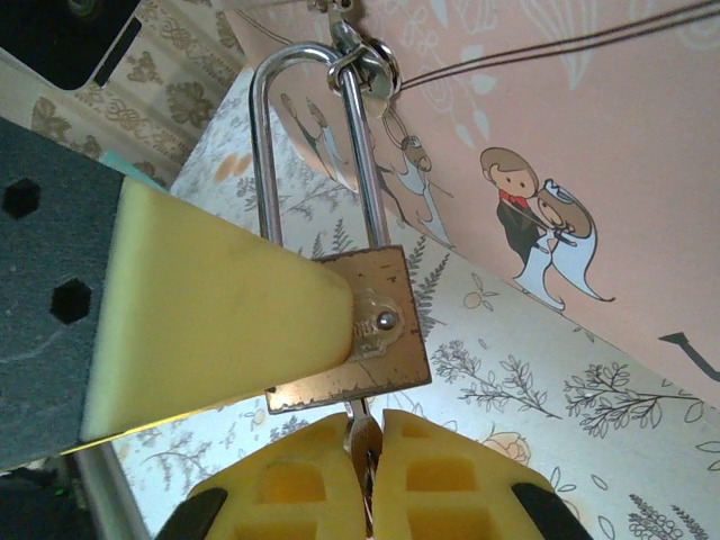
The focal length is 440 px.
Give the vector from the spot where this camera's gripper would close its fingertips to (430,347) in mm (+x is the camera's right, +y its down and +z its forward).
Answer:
(29, -1, 106)

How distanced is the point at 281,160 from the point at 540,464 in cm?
32.2

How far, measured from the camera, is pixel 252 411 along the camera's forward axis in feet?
0.858

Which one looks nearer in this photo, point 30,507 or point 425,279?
point 425,279

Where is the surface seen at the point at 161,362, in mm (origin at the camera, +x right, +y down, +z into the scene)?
(-27, 12, 58)

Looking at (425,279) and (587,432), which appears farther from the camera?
(425,279)

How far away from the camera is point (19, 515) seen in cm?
31.9

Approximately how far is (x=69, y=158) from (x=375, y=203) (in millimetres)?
51

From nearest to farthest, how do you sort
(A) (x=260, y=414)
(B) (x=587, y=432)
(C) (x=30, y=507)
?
1. (B) (x=587, y=432)
2. (A) (x=260, y=414)
3. (C) (x=30, y=507)

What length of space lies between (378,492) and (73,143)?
0.669 m

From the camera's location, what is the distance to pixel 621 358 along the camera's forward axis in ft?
0.481

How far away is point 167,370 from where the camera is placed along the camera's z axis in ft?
0.192

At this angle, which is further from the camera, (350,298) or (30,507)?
(30,507)

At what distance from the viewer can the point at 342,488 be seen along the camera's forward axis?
64 millimetres

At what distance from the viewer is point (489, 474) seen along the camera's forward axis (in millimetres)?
66

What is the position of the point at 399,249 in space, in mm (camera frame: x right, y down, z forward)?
(7, -4, 81)

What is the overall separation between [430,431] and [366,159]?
55 mm

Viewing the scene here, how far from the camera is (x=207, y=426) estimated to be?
28.5 centimetres

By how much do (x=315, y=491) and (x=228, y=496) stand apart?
0.055 feet

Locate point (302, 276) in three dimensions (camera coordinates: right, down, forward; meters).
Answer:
(-0.010, 0.001, 0.071)

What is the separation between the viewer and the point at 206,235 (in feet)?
0.207

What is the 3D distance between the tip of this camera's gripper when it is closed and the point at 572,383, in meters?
0.094

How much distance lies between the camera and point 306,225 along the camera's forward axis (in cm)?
31.5

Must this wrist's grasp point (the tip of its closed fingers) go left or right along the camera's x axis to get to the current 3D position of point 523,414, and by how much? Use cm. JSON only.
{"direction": "right", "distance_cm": 5.7}

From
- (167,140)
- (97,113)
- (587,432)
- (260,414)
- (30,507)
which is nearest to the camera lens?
(587,432)

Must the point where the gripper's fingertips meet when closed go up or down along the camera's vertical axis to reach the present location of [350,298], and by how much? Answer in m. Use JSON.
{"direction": "up", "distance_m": 0.031}

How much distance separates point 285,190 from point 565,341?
26.0 centimetres
